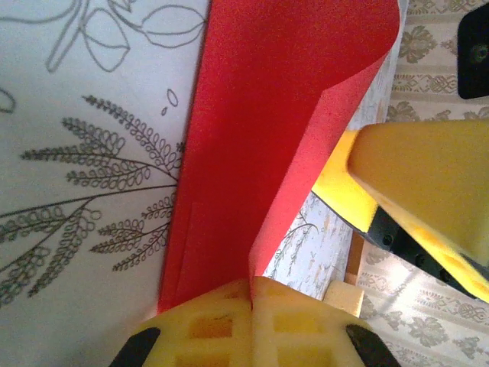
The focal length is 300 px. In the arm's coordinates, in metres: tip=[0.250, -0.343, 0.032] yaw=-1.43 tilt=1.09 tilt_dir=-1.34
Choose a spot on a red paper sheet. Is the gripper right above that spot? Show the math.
Red paper sheet: at (289, 66)
Spot straight below the gripper: (210, 278)
Gap right in the image ≈ 0.010 m
Gap up in the image ≈ 0.066 m
Image right, in the arm's axes = (cos(yaw), sin(yaw)) = (cos(-1.43), sin(-1.43)) = (0.140, -0.990)
Image up, in the arm's axes = (-sin(yaw), cos(yaw)) = (0.990, 0.140)
Move = gap right × image right + gap up × image up = 0.010 × (0.140, -0.990) + 0.066 × (0.990, 0.140) = (0.067, -0.001) m
New position = tip + move = (0.250, -0.343) + (0.067, -0.001) = (0.317, -0.344) m
Length of the move = √(0.067² + (-0.001)²) = 0.067 m
Lined up (within 0.02 m)? 0.067 ≥ 0.02, so no
